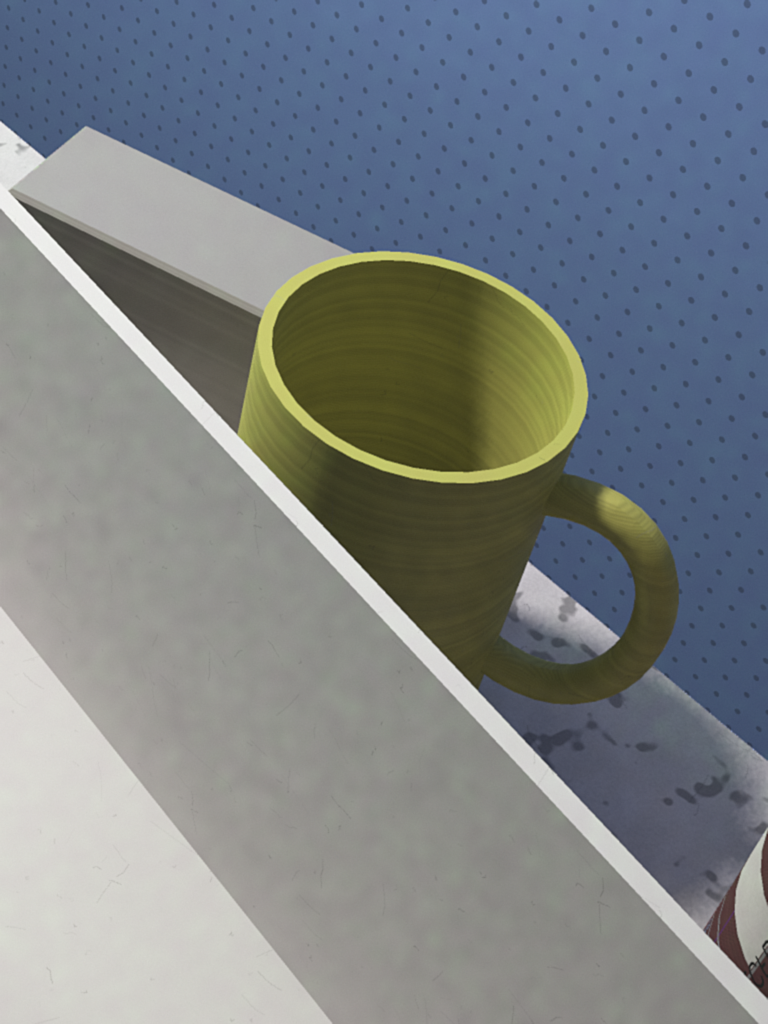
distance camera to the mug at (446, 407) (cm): 44.6
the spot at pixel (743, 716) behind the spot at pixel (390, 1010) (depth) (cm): 28.7
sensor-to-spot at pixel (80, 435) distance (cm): 38.2
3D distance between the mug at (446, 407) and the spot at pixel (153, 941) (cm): 14.5
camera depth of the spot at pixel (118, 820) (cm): 41.6
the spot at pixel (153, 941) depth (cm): 39.7
